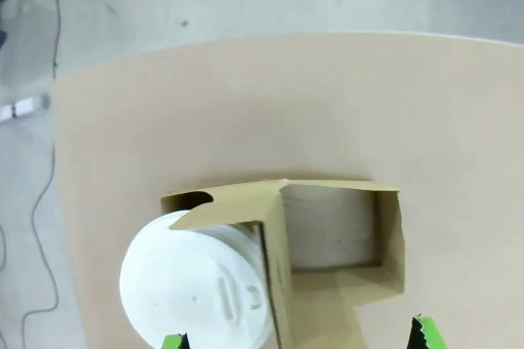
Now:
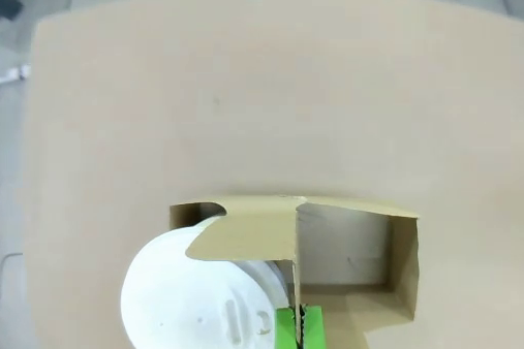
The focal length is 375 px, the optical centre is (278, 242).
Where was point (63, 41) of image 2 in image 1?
[106, 108]
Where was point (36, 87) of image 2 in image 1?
[76, 178]
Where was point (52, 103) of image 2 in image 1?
[107, 203]
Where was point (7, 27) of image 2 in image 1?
out of view
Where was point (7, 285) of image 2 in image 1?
[32, 344]
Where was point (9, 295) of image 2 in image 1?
out of view
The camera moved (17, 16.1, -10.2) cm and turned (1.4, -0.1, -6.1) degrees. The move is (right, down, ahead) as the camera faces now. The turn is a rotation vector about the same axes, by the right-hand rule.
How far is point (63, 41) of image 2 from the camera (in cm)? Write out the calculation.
In image 1: (106, 108)
Lens distortion: too large to triangulate
Estimated depth: about 45.8 cm
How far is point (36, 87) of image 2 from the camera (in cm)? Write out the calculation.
In image 1: (76, 178)
Lens distortion: too large to triangulate
Estimated depth: about 47.0 cm
